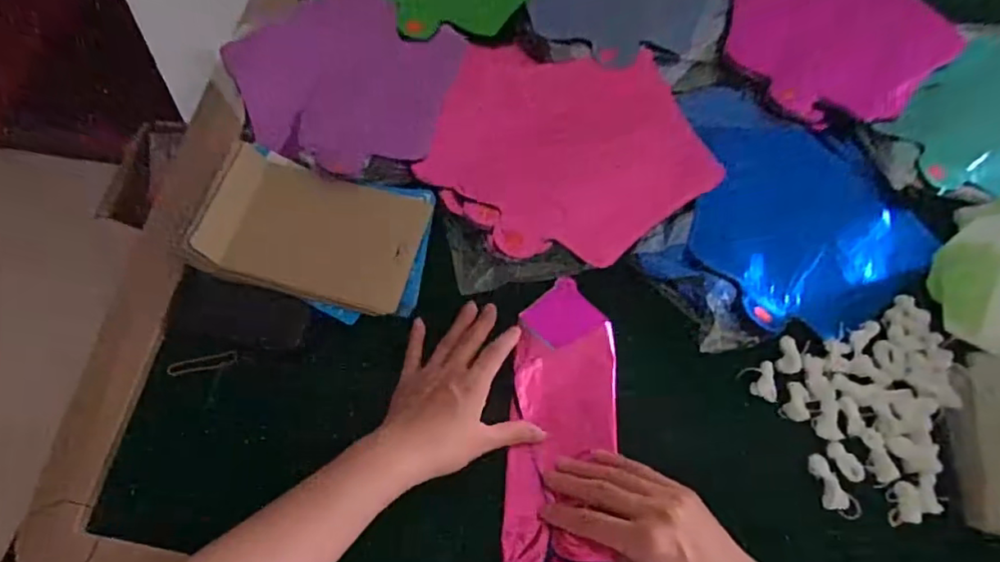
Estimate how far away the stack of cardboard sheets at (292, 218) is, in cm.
49.2
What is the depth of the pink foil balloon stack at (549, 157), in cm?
53.1
